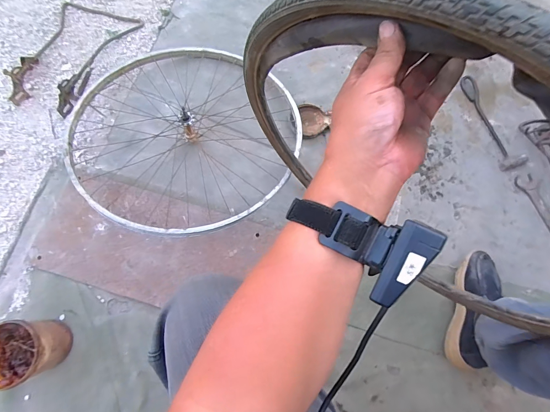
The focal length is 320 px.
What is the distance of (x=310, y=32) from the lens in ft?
1.067

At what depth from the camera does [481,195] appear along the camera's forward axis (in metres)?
0.845

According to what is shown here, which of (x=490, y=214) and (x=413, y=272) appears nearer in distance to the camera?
(x=413, y=272)

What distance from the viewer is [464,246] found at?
83.4cm

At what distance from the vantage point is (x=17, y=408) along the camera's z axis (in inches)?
27.87

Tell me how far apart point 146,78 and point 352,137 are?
32.74 inches

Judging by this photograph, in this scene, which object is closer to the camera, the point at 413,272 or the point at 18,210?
the point at 413,272

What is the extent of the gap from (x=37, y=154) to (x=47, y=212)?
17.2cm

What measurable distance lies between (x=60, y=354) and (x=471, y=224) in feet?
3.339

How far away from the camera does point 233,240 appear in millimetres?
796

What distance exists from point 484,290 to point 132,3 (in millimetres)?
1265

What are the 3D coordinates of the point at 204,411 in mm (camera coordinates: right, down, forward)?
(-47, 137, 216)

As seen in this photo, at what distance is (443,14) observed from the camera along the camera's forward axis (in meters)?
0.219

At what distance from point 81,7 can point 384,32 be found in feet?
3.644

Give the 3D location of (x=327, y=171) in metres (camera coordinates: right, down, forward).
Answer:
(0.042, -0.028, 0.259)

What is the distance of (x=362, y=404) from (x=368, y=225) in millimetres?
655

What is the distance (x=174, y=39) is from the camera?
3.156ft

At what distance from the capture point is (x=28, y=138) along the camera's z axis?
86.4cm

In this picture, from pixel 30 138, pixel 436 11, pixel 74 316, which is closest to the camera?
pixel 436 11

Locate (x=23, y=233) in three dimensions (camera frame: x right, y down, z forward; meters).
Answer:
(-0.642, 0.069, 0.809)

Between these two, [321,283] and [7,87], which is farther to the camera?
[7,87]

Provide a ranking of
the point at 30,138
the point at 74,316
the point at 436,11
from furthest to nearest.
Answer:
the point at 30,138
the point at 74,316
the point at 436,11

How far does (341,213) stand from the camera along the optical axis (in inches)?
9.50
